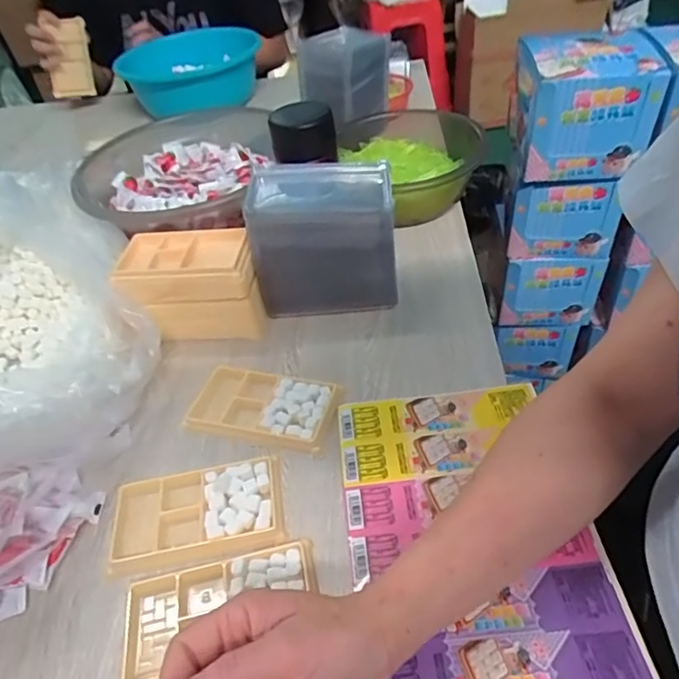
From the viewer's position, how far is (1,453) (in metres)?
0.40

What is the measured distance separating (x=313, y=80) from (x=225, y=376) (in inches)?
18.37

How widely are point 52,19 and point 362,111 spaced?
0.72 metres

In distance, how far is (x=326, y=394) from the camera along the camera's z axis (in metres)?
0.50

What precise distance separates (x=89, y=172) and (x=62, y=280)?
0.22 m

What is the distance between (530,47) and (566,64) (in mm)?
72

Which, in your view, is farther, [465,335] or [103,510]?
[465,335]

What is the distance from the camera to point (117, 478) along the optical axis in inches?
18.47

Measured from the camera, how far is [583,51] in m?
0.70

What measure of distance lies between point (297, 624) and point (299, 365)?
295mm

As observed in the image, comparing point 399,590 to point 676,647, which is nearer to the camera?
point 399,590

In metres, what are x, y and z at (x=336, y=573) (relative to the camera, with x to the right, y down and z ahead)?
(-0.002, 0.166, 0.388)

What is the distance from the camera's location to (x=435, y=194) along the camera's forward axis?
26.20 inches

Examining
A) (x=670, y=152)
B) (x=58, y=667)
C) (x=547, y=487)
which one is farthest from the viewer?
(x=58, y=667)

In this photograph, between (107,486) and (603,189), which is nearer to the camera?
(107,486)

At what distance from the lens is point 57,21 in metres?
1.11

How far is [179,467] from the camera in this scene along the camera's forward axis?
485mm

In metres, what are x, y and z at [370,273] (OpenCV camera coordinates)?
(0.031, -0.068, 0.559)

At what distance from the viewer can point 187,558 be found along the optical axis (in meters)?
0.41

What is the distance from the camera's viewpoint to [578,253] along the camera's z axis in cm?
81.9

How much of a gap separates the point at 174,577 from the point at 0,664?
12.4cm

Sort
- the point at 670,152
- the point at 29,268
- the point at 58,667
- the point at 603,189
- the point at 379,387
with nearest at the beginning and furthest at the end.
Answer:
the point at 670,152 → the point at 58,667 → the point at 379,387 → the point at 29,268 → the point at 603,189

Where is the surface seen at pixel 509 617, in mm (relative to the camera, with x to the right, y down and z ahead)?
(109, 179, 353)
